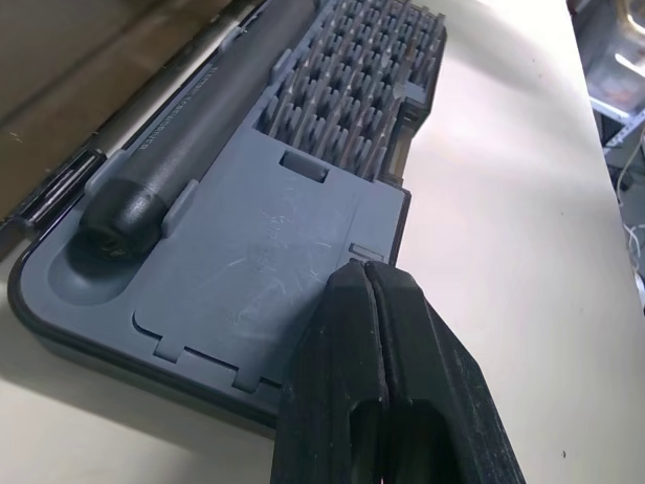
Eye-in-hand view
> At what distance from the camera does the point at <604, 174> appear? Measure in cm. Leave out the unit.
20.7
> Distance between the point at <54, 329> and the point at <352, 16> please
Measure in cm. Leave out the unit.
15.9
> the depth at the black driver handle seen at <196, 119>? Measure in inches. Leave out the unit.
4.3
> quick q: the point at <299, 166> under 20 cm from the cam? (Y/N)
Y
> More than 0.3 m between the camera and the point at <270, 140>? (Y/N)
N
